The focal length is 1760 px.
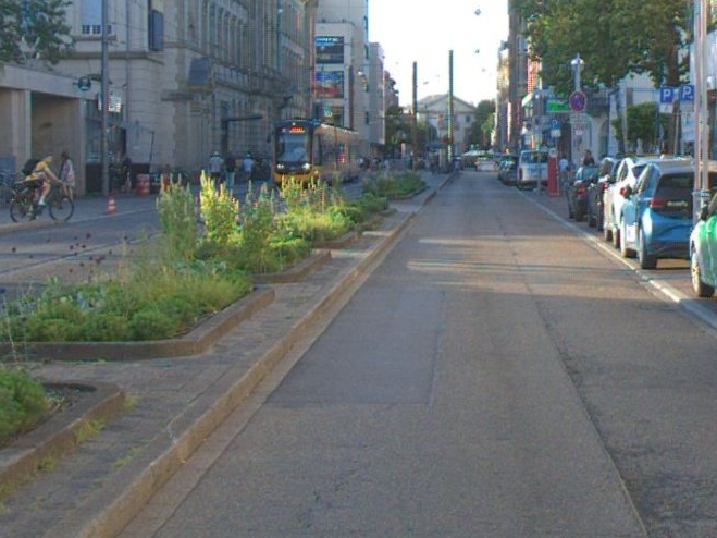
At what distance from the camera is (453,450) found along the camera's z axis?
32.3 feet

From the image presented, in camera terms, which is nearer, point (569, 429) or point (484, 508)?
point (484, 508)

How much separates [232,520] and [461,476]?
1460 millimetres

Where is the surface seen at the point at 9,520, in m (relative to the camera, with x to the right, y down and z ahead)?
(-1.42, 0.97, 7.46)

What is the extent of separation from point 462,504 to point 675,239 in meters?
17.9

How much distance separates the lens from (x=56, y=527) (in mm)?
7331

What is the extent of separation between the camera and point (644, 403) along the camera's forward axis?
1175 centimetres

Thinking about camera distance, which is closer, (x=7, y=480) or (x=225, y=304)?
(x=7, y=480)

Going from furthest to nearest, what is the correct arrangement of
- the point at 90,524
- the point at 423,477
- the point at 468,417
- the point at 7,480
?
the point at 468,417 > the point at 423,477 > the point at 7,480 > the point at 90,524

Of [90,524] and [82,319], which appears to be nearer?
[90,524]

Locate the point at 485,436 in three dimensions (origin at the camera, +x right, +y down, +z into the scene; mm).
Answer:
(750, 931, 10384)

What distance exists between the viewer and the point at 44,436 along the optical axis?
29.7ft

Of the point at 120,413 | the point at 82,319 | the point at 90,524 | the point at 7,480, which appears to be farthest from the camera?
the point at 82,319

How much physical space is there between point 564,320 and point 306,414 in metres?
7.27

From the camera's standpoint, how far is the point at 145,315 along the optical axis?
564 inches

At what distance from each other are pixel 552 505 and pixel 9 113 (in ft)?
194

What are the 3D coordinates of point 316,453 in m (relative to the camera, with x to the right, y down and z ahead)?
(-0.22, 0.95, 9.72)

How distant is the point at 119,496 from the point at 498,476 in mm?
2066

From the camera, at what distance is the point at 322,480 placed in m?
9.10

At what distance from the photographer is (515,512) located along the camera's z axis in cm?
817

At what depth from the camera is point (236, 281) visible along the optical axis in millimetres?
17930

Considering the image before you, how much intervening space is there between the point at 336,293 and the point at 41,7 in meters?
60.1

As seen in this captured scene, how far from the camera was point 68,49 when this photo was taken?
79896 millimetres
